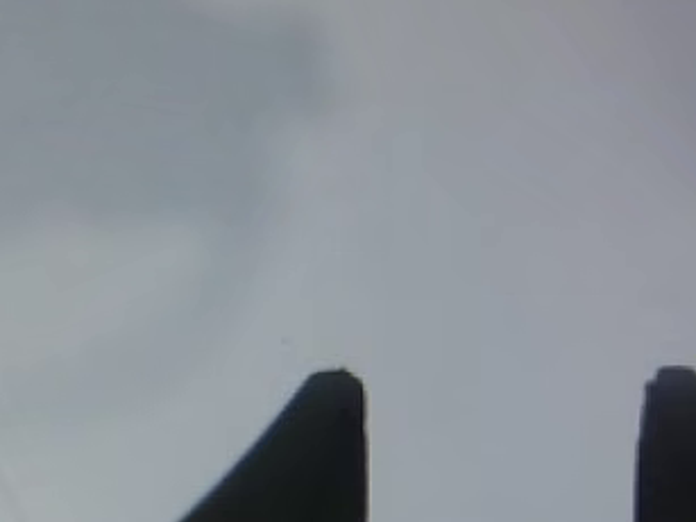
Tell me the distance from the camera to the surface at <416, 146>. 248 mm
Given the surface at <529, 407> and the surface at <245, 482>, return the one closer to the camera. The surface at <245, 482>
If I'm looking through this camera, how far away is the surface at <239, 123>? 246 mm
Along the viewing direction, how far away is the surface at <141, 96>? 245 mm
distance from camera to the surface at <484, 416>? 260 mm
What's the z-distance of the surface at <450, 19> from the camera? 242 mm
Say how far the surface at <141, 96> is from the surface at <529, 407>. 112 mm
